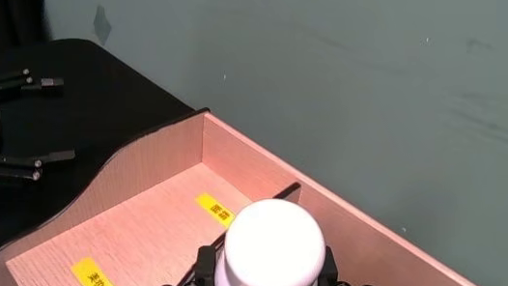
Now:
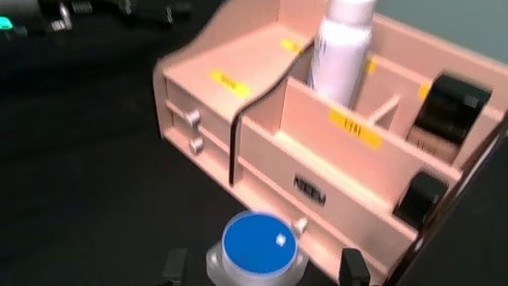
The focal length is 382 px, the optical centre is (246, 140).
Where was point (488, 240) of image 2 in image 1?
out of view
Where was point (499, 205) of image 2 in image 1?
out of view
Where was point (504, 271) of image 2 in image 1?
out of view
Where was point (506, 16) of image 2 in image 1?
[498, 173]
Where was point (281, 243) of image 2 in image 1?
out of view
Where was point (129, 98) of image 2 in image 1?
out of view
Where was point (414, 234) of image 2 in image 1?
out of view
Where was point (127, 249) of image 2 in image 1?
out of view
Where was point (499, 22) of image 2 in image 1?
[490, 178]
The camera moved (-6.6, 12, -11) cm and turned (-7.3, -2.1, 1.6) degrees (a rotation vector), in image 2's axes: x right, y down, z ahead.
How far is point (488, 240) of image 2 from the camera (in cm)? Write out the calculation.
Match in image 1: out of view, so can't triangulate
Depth ≈ 34.5 cm
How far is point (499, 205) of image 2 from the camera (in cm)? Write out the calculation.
Match in image 1: out of view, so can't triangulate
Depth ≈ 37.6 cm
